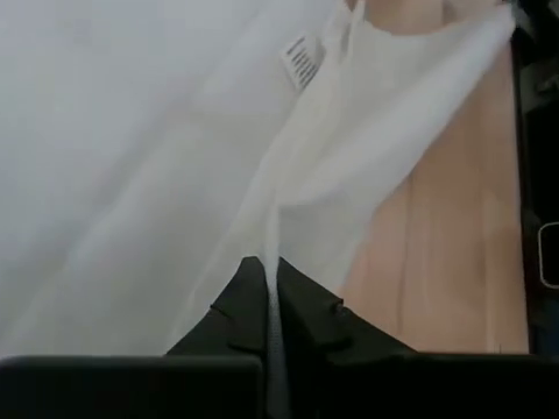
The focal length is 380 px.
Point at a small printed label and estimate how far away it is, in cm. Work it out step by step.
Location: (304, 51)
Opposite edges: (288, 45), (315, 73)
Span in pixels = √((315 - 288)² + (73 - 45)²) = 39 px
True span ≈ 1.8 cm
Depth = focal length × true span / span in pixels = 380 × 1.8 / 39 = 17.5 cm
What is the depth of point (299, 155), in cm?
16.0
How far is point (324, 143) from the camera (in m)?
0.165
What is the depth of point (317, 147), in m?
0.164
